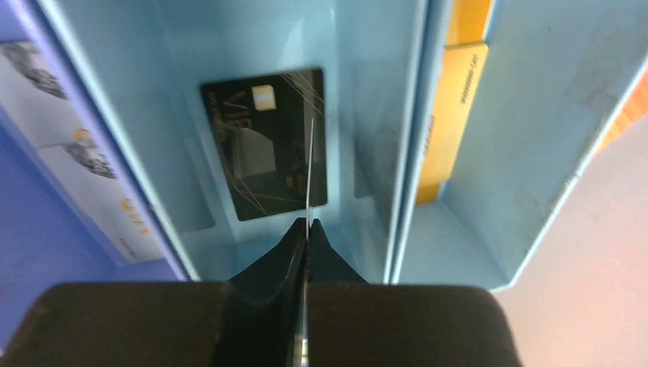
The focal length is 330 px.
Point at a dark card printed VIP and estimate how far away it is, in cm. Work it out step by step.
Location: (262, 108)
Opposite edges: (218, 152), (324, 138)
Apparent size = sqrt((324 - 218)^2 + (152 - 138)^2) = 107 px
Actual size: about 5.5 cm
Depth = focal length * actual size / apparent size = 330 * 5.5 / 107 = 17.0 cm
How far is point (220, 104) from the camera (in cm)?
15.1
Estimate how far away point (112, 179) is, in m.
0.164
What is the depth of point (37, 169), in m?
0.152
